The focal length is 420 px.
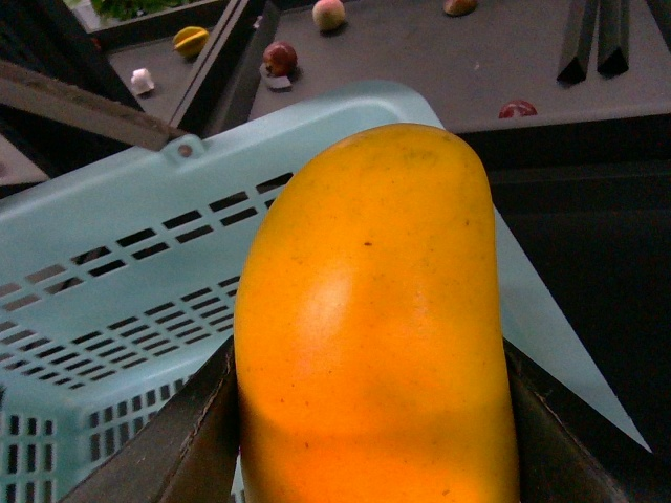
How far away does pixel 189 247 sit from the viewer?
10.26 inches

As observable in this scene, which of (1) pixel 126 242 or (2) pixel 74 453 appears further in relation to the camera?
(2) pixel 74 453

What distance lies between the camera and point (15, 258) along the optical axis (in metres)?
0.23

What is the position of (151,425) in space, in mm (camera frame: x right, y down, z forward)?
(-30, 28, 67)

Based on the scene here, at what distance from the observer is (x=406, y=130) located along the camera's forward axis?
8.2cm

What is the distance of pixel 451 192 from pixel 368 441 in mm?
45

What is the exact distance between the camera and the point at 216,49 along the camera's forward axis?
3.535ft

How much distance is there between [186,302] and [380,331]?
0.861ft

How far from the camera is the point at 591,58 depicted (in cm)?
80.2

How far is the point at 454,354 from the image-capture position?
7.1cm

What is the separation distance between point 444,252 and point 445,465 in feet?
0.12

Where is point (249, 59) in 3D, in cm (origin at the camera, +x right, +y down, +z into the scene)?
(-22.7, -51.8, 108.8)

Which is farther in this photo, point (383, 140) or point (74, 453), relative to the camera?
point (74, 453)

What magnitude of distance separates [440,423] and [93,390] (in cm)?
36.7

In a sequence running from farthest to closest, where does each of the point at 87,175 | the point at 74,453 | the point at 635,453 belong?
the point at 74,453 → the point at 87,175 → the point at 635,453

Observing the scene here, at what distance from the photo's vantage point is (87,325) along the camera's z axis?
290 millimetres

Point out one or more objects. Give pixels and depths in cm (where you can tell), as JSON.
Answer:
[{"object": "mango", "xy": [367, 283], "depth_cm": 7.0}, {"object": "grey display shelf", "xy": [419, 63]}]

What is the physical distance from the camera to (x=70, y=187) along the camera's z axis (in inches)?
8.40
